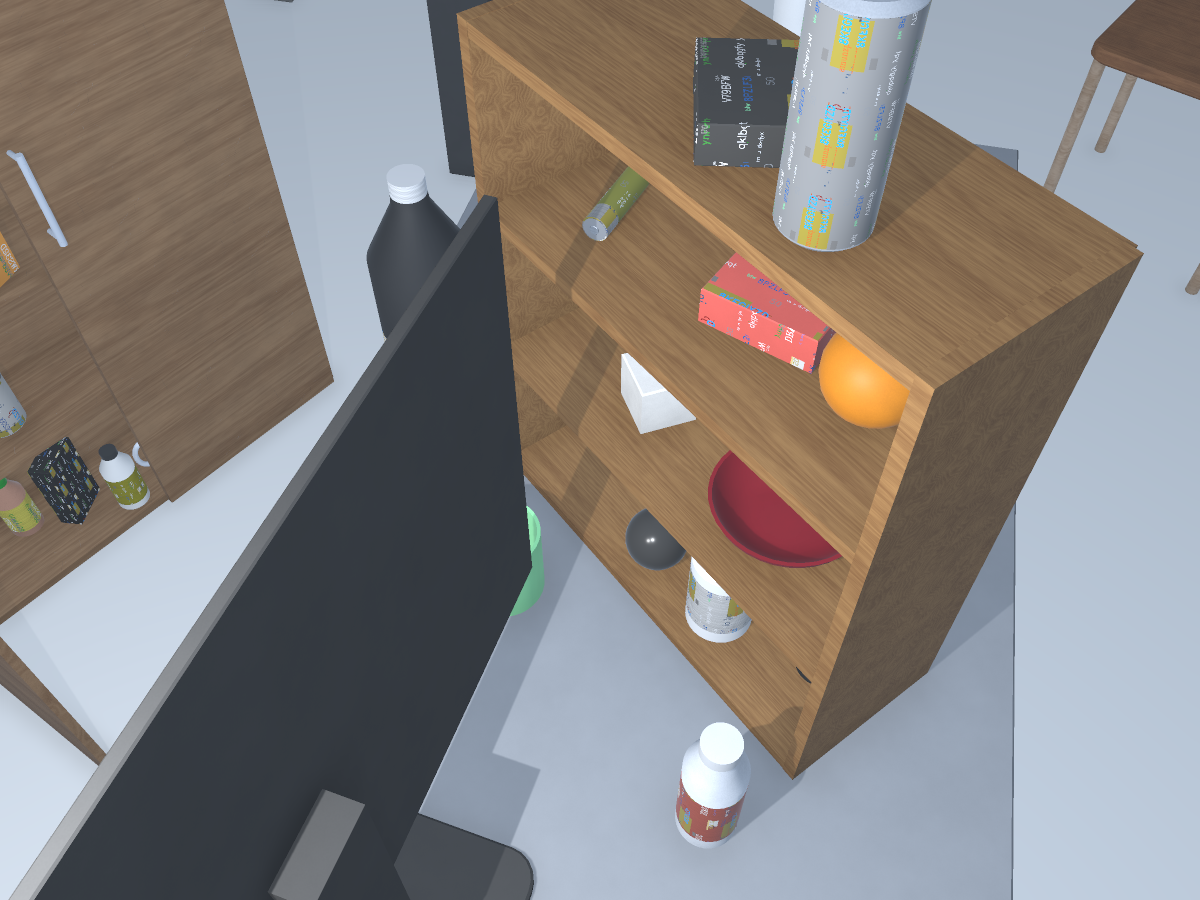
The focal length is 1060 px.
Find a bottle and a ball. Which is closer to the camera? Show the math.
Bottle: at (712, 786), depth ~ 72.8 cm
Ball: at (652, 543), depth ~ 91.3 cm
Depths: 72.8 < 91.3
Closer: bottle
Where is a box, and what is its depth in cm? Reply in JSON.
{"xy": [741, 100], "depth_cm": 58.1}
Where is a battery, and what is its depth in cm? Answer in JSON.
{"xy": [614, 205], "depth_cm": 77.3}
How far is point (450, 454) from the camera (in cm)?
61.0
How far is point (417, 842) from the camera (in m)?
0.803
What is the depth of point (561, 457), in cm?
103.5
